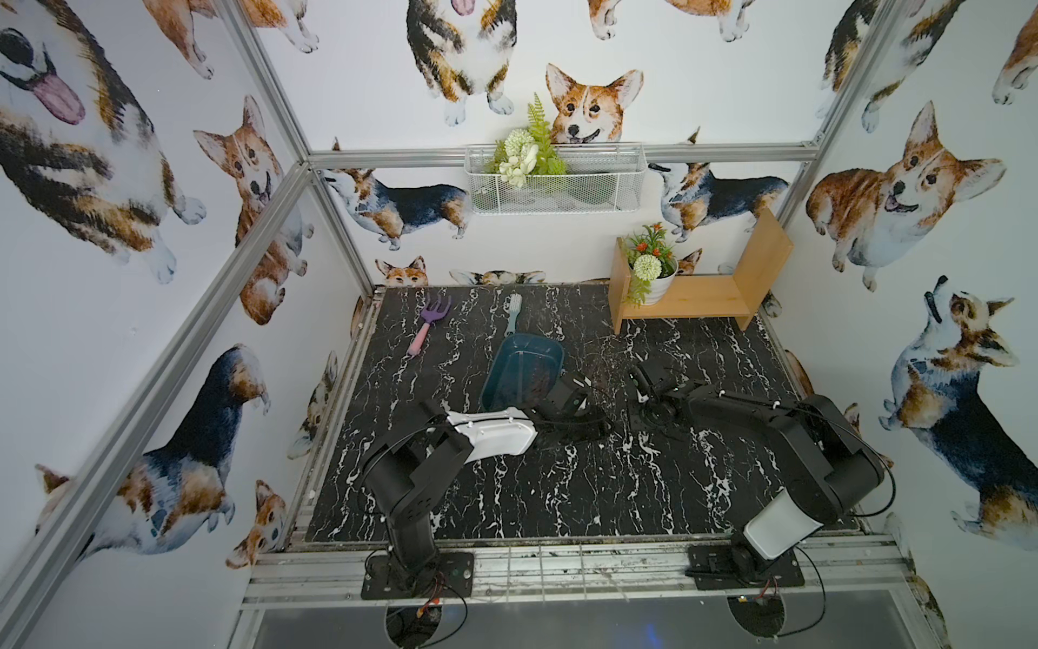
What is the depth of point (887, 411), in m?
0.798
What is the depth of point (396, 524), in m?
0.467
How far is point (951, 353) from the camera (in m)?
0.675
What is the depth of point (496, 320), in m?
1.156
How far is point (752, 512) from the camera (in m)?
0.825
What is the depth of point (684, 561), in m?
0.772
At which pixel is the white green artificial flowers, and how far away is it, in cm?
(520, 152), 81.3 cm
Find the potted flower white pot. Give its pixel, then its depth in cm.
(652, 263), 95.4 cm
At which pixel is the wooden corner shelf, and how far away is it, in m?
(738, 296), 1.121 m
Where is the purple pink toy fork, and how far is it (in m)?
(432, 313), 1.177 m
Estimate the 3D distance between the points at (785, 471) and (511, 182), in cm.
69.3
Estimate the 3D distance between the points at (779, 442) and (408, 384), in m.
0.825
